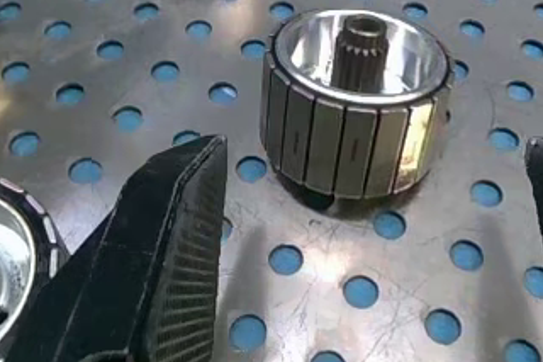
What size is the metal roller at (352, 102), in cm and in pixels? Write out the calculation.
Actual size ≈ 3.5 cm
Endpoints: (337, 197), (368, 12)
Apparent size = √((368 - 337)² + (197 - 12)²) = 188 px
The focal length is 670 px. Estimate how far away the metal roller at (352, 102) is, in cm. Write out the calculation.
Depth = focal length × actual size / apparent size = 670 × 3.5 / 188 = 12.5 cm
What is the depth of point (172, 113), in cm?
14.7
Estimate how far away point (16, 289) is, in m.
0.092
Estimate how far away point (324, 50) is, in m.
0.133
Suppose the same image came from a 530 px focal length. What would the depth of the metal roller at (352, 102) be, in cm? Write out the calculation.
Depth = focal length × actual size / apparent size = 530 × 3.5 / 188 = 9.9 cm
